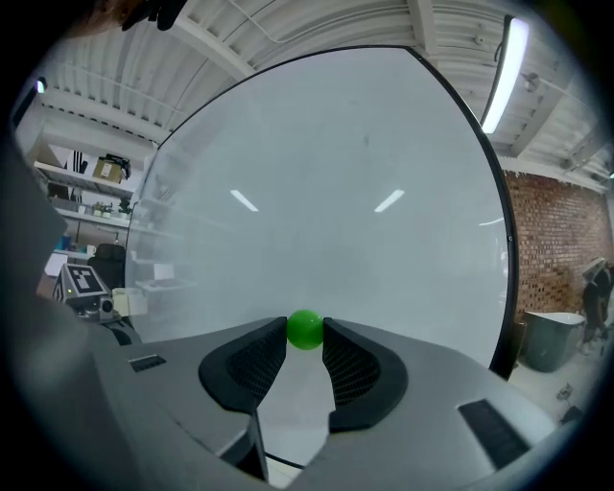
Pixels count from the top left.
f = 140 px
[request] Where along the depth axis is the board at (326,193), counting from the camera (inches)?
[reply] 5.6 inches
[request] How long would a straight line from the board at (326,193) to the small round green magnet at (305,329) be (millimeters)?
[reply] 125 millimeters
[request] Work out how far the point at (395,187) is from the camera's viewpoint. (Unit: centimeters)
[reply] 12.0 centimeters
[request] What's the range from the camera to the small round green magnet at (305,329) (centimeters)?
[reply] 9.9 centimeters
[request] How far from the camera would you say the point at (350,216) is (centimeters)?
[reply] 13.0 centimeters
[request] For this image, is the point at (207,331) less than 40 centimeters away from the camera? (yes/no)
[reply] yes
